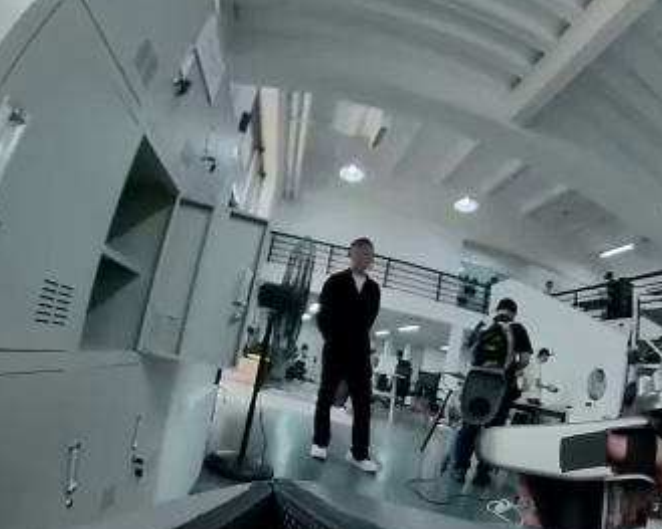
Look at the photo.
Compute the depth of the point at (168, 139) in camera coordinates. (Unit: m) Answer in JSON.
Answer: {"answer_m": 0.61}
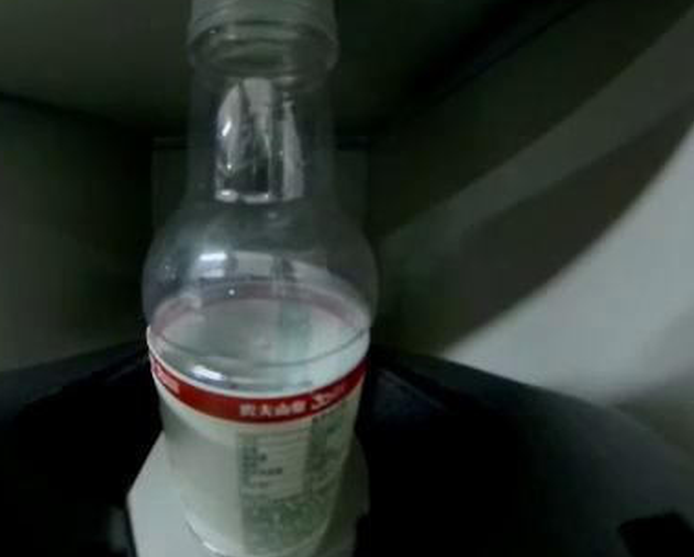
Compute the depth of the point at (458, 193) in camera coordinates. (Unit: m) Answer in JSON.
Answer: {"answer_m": 0.14}
